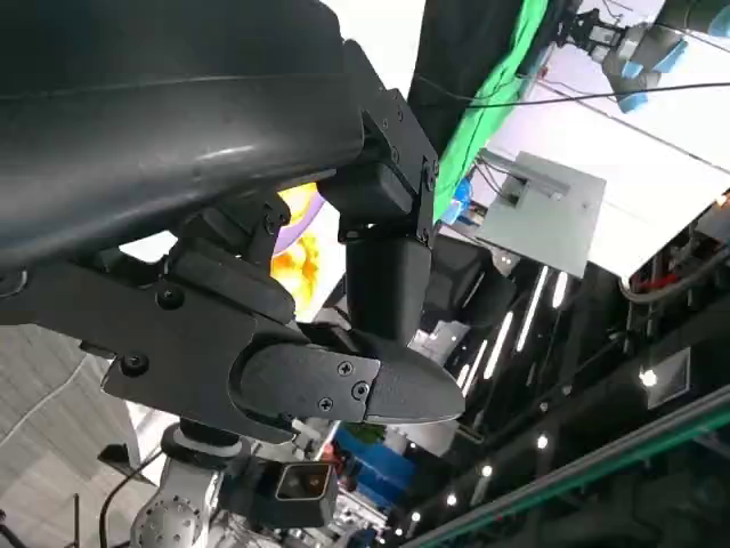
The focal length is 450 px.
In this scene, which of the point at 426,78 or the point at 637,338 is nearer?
the point at 426,78

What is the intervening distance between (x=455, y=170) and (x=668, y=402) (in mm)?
3000

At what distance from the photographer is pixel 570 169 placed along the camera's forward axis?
1661mm

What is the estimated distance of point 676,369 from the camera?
313.8 cm

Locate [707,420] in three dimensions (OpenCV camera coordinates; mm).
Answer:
(1935, 836, 2550)

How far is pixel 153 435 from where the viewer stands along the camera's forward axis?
0.45 metres

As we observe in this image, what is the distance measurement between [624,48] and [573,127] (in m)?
0.87

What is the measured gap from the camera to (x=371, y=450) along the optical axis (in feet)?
19.13

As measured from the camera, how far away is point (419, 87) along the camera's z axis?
3.039 feet

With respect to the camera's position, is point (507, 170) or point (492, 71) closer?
point (492, 71)

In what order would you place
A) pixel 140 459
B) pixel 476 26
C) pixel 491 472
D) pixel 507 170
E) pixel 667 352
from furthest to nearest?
1. pixel 491 472
2. pixel 667 352
3. pixel 507 170
4. pixel 476 26
5. pixel 140 459

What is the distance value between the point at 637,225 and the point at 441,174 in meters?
1.54

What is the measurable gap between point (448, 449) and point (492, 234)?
16.061ft

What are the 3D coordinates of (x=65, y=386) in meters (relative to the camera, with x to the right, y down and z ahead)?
(-1.026, 0.373, 1.493)

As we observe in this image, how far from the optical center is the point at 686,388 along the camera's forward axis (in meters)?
3.00

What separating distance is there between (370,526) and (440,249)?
13.829 ft

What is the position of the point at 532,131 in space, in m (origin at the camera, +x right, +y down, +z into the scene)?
(0.745, -0.668, 2.071)

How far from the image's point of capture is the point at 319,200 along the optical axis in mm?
486

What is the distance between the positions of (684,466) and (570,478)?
90.3cm

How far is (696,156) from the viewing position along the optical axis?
1818 millimetres

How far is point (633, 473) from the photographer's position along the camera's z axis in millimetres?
3106

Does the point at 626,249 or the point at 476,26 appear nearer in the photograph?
the point at 476,26

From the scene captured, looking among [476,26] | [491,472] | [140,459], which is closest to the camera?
[140,459]
